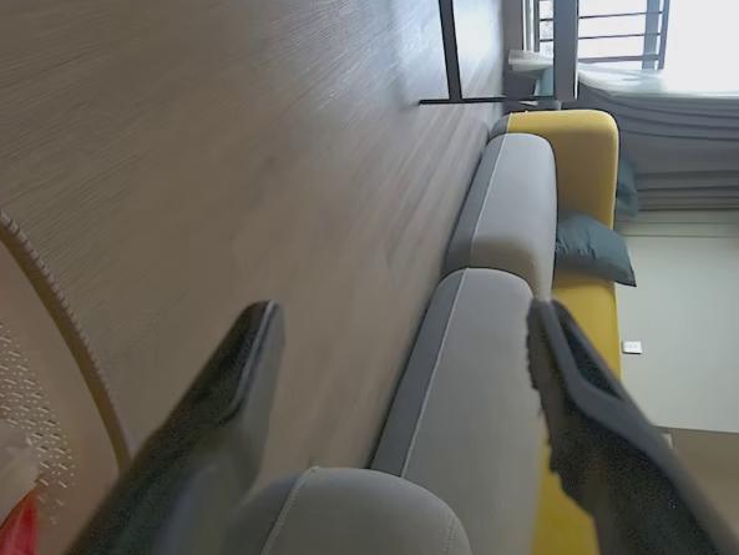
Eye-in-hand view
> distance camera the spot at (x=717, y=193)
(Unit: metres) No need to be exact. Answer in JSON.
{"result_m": 3.52}
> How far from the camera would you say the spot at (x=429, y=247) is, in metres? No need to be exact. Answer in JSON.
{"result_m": 1.87}
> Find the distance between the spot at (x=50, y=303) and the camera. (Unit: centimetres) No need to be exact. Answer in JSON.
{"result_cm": 40}
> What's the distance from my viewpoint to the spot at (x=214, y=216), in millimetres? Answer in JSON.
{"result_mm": 825}
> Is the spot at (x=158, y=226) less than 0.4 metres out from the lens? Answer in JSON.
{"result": false}
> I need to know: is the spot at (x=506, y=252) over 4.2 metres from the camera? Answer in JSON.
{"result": false}
